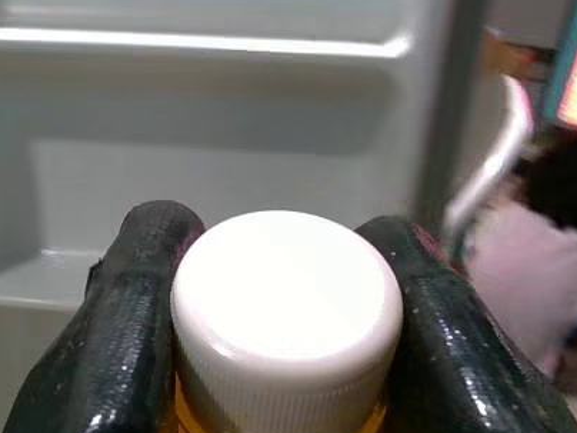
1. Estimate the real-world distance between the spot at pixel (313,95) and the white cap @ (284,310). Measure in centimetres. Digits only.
34.5
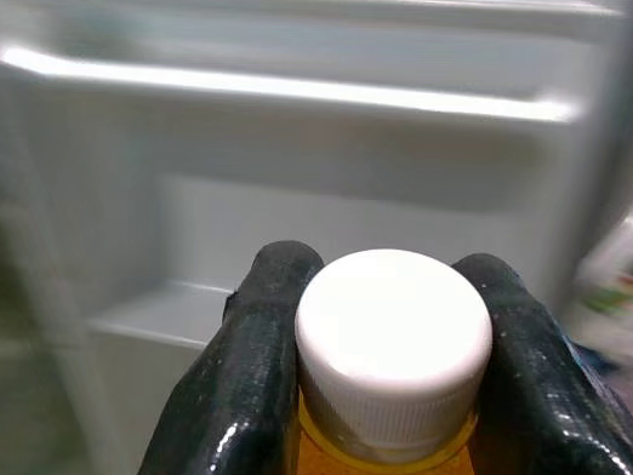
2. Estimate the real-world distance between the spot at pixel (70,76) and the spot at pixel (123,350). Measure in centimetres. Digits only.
23.1
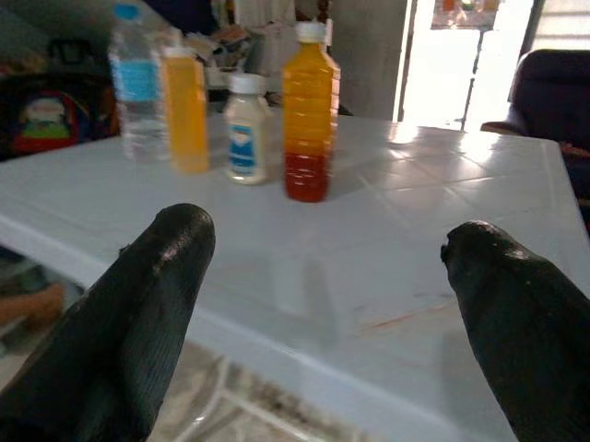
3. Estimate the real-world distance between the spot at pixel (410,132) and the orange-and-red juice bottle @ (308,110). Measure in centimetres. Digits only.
48.3
